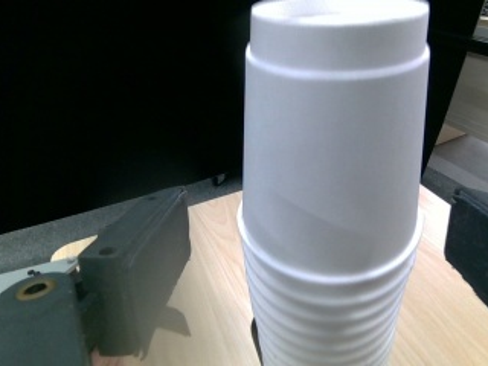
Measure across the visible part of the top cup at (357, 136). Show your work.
Actual size ~ 6.4 cm
Edges: (244, 134), (421, 138)
Apparent size = sqrt((421 - 244)**2 + (138 - 134)**2) = 177 px
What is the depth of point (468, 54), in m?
1.451
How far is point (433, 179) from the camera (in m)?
1.737
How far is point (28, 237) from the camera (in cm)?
149.2
